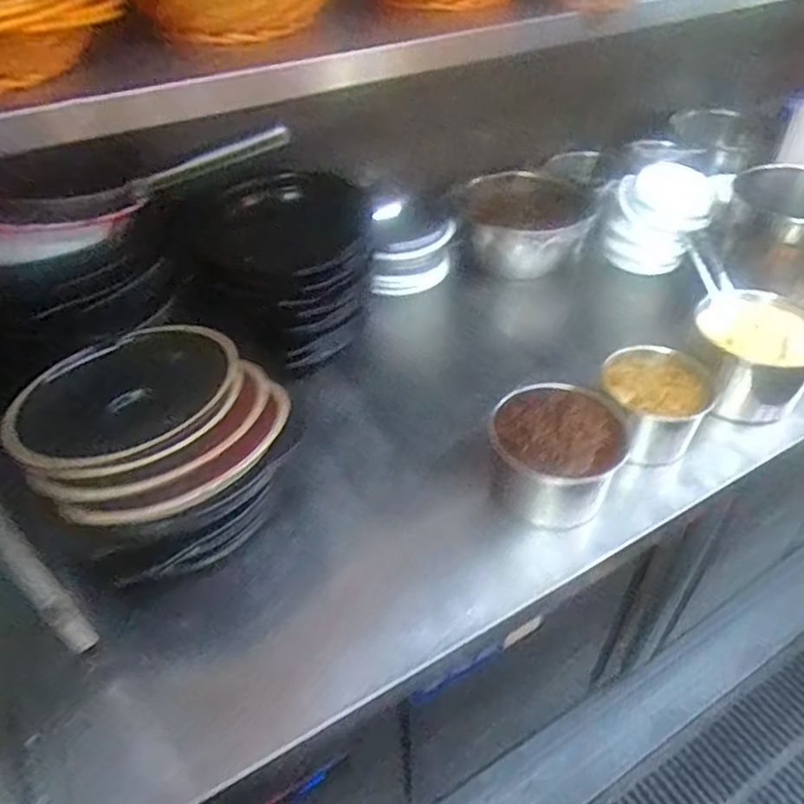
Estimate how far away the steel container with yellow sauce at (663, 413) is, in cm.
91.2
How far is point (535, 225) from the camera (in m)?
1.22
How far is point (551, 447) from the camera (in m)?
0.78
